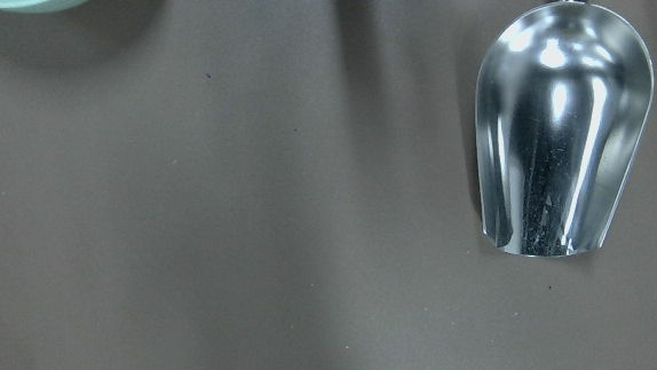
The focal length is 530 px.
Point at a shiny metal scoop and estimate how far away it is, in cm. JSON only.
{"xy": [566, 87], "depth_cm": 29.1}
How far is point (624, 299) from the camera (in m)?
0.328
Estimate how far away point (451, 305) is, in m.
0.329
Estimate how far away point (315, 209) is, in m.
0.333
